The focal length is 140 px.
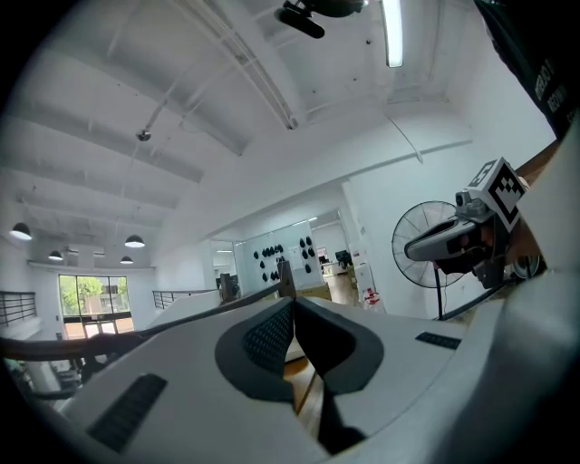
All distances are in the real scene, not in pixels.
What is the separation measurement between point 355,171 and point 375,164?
0.276 m

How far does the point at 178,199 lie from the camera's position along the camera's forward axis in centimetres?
332.4

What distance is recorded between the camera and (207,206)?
8.812 ft

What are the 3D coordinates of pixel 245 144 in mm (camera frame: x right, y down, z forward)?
(-922, -1733, 2390)

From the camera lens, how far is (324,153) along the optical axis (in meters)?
1.746

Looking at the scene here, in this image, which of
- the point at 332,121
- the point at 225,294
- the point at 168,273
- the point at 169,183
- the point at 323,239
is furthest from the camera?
the point at 323,239

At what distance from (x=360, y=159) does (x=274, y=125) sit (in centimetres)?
164.5

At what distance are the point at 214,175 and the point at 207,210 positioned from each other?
821 mm

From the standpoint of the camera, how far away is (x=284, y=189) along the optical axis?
193.4 centimetres

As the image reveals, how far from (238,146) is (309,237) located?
2.763 metres

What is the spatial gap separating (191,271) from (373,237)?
13.373 feet

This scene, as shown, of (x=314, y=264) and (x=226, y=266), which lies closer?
(x=314, y=264)

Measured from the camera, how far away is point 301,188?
5.996ft

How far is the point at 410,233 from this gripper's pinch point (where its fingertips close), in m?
1.344

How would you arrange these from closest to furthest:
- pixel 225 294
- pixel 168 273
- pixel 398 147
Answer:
pixel 398 147 → pixel 225 294 → pixel 168 273

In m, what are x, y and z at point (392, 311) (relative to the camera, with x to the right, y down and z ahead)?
(1.186, 0.940, 1.249)

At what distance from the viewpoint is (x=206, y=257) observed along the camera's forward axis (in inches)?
123.97

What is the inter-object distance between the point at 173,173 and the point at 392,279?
13.951 ft

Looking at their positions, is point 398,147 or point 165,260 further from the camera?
point 165,260

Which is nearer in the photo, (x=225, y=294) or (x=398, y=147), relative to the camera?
(x=398, y=147)

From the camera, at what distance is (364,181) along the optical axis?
1541 mm

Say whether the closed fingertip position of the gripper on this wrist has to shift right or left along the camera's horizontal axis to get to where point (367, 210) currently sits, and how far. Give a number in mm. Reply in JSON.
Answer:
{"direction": "right", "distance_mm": 901}

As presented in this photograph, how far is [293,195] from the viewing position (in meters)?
1.864

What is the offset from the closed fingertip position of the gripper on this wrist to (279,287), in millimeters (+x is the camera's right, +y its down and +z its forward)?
(-155, 653, 1518)

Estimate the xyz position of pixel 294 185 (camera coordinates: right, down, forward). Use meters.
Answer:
(0.051, -0.648, 1.871)

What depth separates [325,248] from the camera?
6.740 m

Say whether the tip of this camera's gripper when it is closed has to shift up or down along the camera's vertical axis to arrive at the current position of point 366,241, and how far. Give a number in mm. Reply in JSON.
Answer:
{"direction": "down", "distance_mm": 110}
